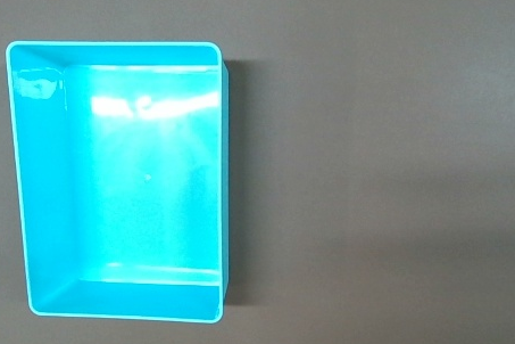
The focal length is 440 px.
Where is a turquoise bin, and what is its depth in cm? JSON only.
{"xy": [121, 122], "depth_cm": 58.8}
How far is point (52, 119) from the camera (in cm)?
56.1
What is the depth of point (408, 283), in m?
0.612
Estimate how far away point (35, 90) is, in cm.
52.7
